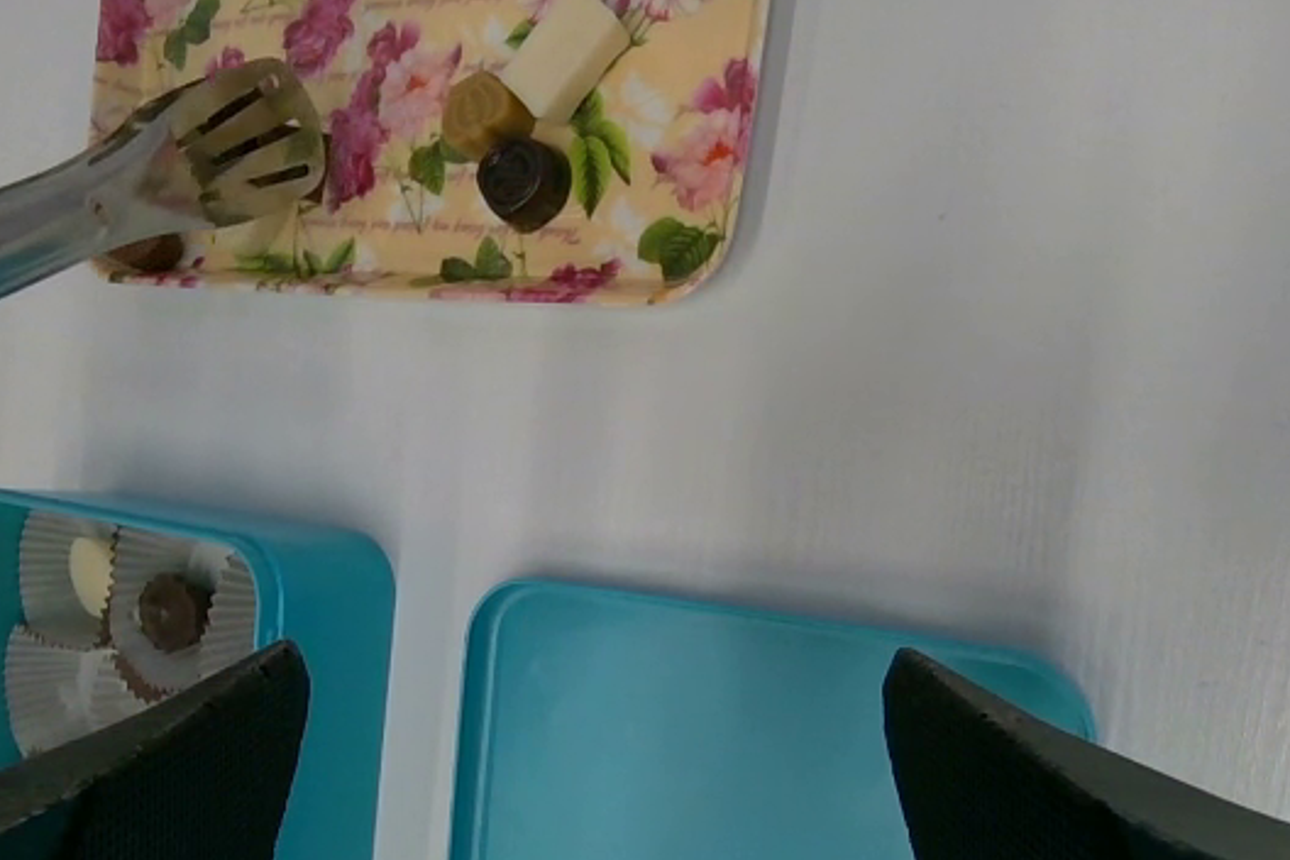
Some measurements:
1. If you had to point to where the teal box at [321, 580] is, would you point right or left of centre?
left
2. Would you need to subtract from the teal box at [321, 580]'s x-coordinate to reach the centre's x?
no
